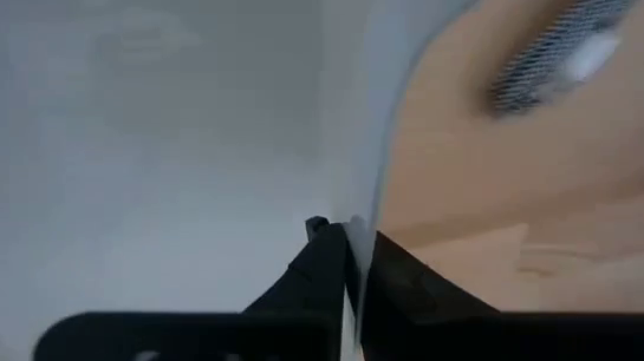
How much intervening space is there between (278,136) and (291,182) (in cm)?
2.1

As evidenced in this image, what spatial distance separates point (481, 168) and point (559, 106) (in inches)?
1.63

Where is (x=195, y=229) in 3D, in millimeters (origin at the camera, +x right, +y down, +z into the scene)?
(-49, 19, 149)

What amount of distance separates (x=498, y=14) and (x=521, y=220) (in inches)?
4.24

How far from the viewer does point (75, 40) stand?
0.349 ft

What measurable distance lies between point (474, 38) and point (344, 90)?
51 mm

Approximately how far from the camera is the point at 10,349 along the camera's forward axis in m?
0.155

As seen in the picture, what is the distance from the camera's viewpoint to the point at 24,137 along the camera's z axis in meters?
0.116

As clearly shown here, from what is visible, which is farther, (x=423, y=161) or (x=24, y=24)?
(x=423, y=161)

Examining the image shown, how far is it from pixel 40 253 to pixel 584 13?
22.1 centimetres

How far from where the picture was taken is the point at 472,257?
0.201 m

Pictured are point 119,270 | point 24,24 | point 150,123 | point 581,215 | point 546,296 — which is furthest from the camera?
point 546,296

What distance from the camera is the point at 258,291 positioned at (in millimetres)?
175

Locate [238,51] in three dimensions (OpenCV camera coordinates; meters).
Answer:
(-0.027, -0.041, 0.119)

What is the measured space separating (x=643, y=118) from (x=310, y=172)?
0.534 ft

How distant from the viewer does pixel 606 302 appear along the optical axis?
0.867 feet

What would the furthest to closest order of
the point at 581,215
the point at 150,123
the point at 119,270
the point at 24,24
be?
the point at 581,215 > the point at 119,270 > the point at 150,123 > the point at 24,24

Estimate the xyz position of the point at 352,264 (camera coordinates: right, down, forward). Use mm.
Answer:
(7, 20, 91)

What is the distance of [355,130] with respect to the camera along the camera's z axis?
0.483ft

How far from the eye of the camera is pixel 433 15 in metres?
0.130

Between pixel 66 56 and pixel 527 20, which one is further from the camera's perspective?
pixel 527 20

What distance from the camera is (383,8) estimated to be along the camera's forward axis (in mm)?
126

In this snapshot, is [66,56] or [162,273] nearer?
[66,56]
